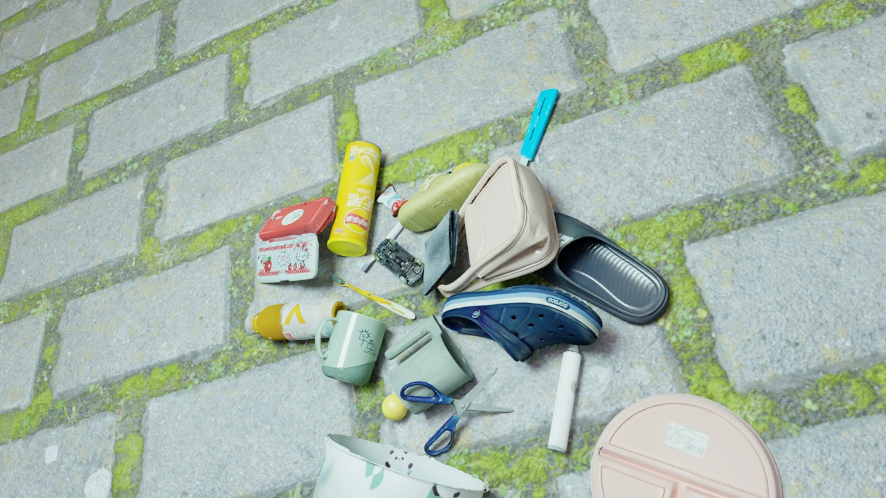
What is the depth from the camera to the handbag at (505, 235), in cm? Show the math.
Edges: (498, 159), (497, 282)
Real size across the view ≈ 19.5 cm
Size in pixels = √((498 - 497)² + (282 - 159)²) = 123 px
Focal length ≈ 640 px
Depth = focal length × real size / size in pixels = 640 × 19.5 / 123 = 101.5 cm
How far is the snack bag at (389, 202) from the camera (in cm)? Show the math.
Edges: (378, 195), (398, 214)
Real size across the view ≈ 5.0 cm
Size in pixels = √((398 - 378)² + (214 - 195)²) = 28 px
Depth = focal length × real size / size in pixels = 640 × 5.0 / 28 = 114.3 cm
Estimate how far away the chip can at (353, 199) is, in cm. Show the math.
Edges: (362, 141), (345, 256)
Real size across the view ≈ 21.6 cm
Size in pixels = √((362 - 345)² + (256 - 141)²) = 116 px
Depth = focal length × real size / size in pixels = 640 × 21.6 / 116 = 119.2 cm
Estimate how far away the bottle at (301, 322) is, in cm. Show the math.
Edges: (246, 319), (346, 309)
Real size across the view ≈ 17.7 cm
Size in pixels = √((346 - 246)² + (319 - 309)²) = 100 px
Depth = focal length × real size / size in pixels = 640 × 17.7 / 100 = 113.3 cm
